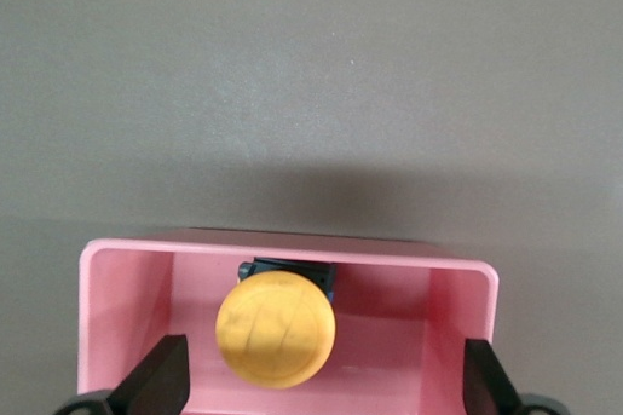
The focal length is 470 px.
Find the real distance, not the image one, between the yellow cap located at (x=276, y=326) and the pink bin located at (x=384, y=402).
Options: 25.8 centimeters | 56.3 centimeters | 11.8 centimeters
11.8 centimeters
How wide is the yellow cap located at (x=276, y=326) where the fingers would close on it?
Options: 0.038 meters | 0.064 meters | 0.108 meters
0.038 meters
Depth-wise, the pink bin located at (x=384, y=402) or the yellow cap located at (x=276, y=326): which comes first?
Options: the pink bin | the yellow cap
the yellow cap
